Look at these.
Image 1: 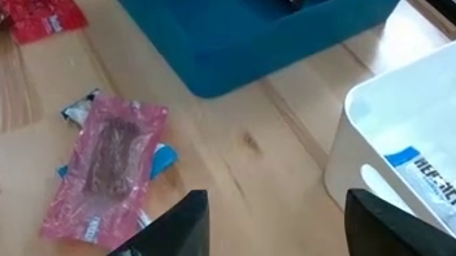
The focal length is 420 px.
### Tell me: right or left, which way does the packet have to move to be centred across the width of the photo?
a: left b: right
b

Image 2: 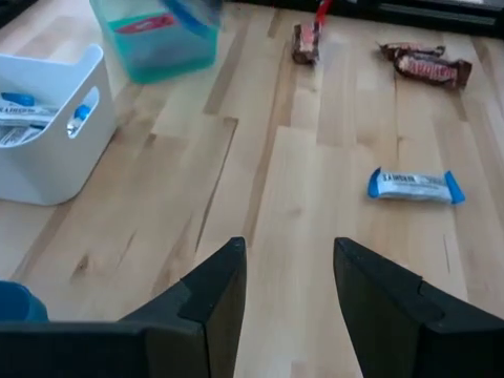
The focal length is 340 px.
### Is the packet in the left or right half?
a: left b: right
b

